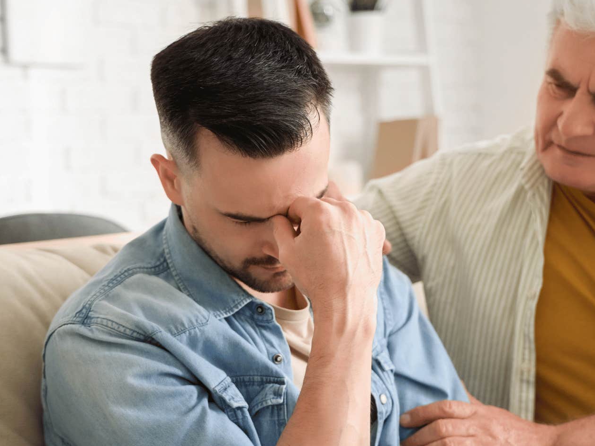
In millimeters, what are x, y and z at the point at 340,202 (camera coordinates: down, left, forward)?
(-27, -57, 1064)

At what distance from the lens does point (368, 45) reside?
308 centimetres

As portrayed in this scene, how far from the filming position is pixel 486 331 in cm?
158

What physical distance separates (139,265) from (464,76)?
287cm

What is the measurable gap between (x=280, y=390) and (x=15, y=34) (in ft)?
5.82

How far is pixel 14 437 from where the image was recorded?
1.10 m

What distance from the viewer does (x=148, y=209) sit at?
9.18 feet

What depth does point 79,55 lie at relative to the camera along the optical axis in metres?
2.58

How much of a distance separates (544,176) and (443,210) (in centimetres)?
22

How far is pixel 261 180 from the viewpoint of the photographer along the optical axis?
3.34 feet

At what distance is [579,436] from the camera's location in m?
1.31

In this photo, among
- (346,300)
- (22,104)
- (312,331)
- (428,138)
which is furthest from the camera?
(428,138)

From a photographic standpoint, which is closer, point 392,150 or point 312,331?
point 312,331

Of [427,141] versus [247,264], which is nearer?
[247,264]

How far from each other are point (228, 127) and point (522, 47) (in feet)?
9.40

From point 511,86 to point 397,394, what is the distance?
267cm

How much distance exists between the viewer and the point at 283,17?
275cm

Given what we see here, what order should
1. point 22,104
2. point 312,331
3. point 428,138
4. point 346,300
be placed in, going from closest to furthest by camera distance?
point 346,300
point 312,331
point 22,104
point 428,138

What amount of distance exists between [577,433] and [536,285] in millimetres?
311

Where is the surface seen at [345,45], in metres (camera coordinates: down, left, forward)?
(-0.71, -0.19, 3.20)

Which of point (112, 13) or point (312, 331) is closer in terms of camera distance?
point (312, 331)

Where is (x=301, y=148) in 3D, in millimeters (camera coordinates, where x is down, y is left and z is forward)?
(-96, -5, 1038)

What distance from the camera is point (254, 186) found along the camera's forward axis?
102 centimetres
